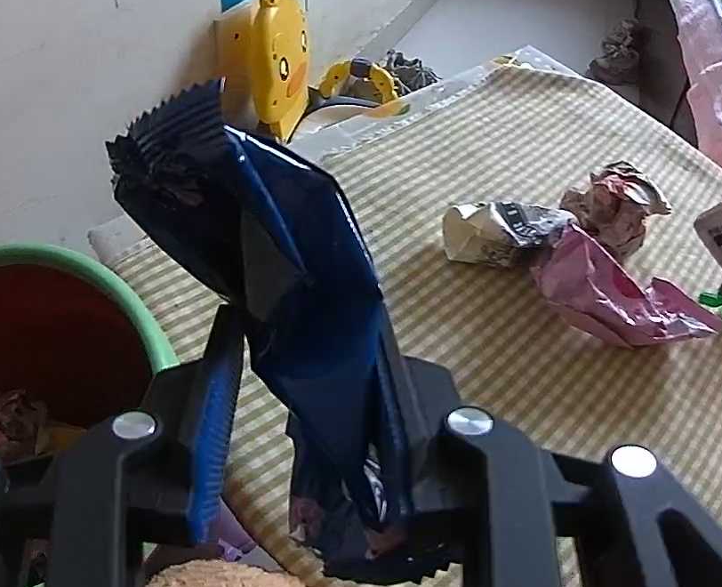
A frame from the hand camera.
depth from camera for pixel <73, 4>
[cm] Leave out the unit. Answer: 45.3
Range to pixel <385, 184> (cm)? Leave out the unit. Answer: 42.5
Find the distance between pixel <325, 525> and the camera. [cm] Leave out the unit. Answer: 10.6
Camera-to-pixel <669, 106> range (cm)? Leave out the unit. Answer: 113.2
